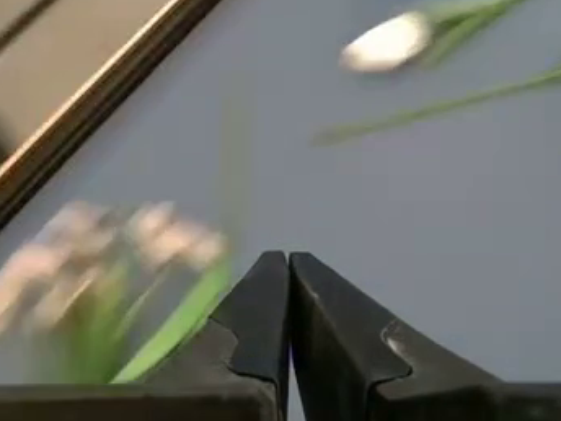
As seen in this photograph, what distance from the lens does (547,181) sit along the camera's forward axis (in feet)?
1.157

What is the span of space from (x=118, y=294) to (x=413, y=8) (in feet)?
1.068

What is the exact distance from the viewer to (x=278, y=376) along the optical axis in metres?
0.063

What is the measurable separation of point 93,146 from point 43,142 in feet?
0.124

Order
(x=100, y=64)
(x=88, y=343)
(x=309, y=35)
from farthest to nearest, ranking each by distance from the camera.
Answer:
1. (x=100, y=64)
2. (x=309, y=35)
3. (x=88, y=343)

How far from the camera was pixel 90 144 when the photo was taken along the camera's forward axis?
15.71 inches

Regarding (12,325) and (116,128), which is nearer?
(12,325)

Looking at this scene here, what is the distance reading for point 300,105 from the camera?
40.1cm

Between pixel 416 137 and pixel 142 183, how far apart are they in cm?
19.8

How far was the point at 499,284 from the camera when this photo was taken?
32.2 cm

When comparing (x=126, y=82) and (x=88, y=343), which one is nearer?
(x=88, y=343)

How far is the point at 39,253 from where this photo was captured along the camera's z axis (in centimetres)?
35.5

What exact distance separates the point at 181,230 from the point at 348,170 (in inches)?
4.78

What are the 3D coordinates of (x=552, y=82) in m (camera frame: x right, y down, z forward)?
(0.194, -0.093, 0.391)

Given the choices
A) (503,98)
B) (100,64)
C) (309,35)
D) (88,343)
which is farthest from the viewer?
(100,64)

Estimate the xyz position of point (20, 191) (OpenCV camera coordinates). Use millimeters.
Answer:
(-191, -14, 373)

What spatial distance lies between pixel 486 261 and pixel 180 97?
9.93 inches

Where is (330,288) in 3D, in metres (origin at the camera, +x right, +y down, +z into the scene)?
(0.008, 0.013, 0.089)

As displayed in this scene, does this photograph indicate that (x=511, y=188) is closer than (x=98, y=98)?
Yes

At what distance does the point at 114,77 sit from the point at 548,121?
32.3cm

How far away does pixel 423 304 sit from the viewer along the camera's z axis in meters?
0.320

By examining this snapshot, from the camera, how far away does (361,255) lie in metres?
0.338

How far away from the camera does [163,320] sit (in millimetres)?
326
